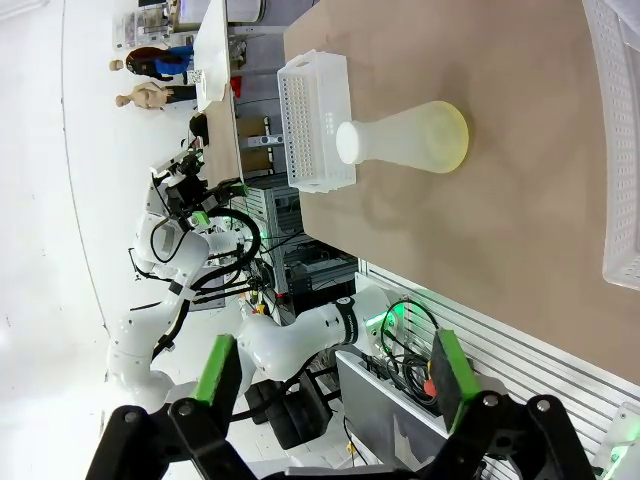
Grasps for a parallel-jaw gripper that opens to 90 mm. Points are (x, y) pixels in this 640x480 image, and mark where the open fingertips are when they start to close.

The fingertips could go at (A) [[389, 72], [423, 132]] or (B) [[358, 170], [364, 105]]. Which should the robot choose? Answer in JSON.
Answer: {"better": "B", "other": "slips"}

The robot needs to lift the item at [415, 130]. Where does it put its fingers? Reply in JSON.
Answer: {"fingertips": [[375, 112], [379, 170]]}

